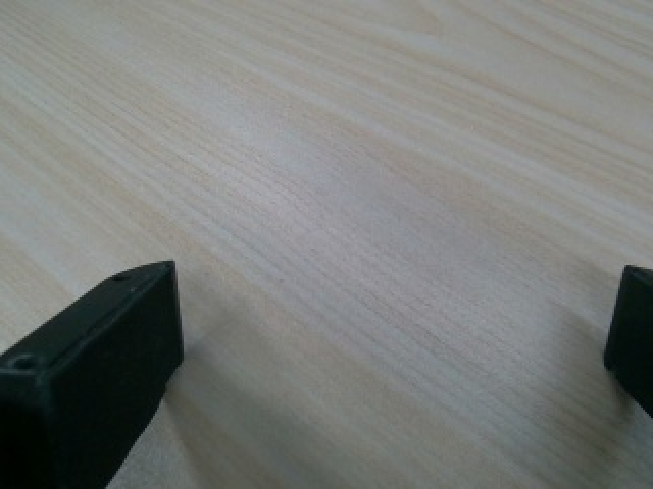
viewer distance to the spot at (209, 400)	98 mm.
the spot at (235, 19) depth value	152 mm.
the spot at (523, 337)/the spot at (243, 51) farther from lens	The spot at (243, 51).
